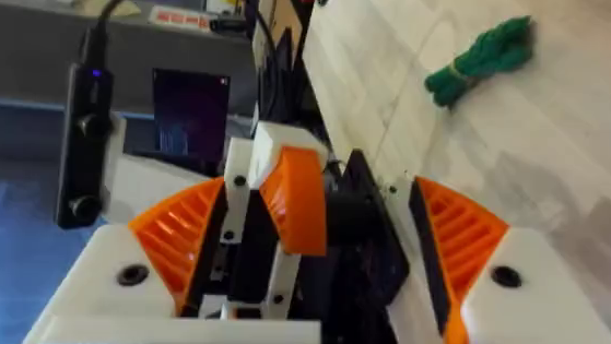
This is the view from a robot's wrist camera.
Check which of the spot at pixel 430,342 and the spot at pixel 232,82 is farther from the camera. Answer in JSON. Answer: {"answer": "spot at pixel 232,82"}
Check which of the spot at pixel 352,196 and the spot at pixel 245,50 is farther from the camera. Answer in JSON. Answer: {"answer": "spot at pixel 245,50"}
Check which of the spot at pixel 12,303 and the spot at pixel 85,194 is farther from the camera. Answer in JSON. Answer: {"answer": "spot at pixel 12,303"}
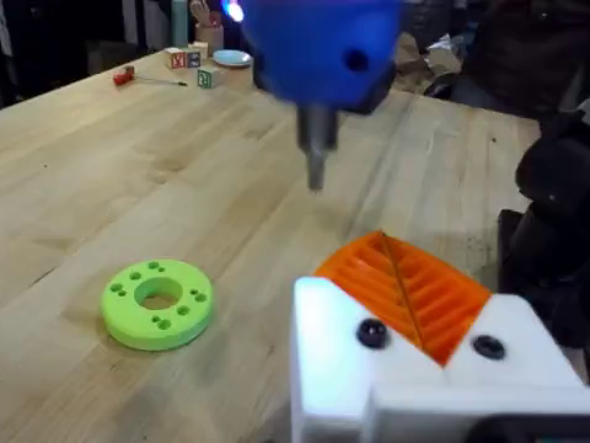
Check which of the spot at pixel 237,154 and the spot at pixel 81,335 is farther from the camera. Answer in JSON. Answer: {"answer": "spot at pixel 237,154"}
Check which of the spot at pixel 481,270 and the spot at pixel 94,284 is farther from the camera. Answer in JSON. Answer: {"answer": "spot at pixel 481,270"}
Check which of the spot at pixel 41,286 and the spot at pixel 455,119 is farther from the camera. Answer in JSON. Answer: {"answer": "spot at pixel 455,119"}
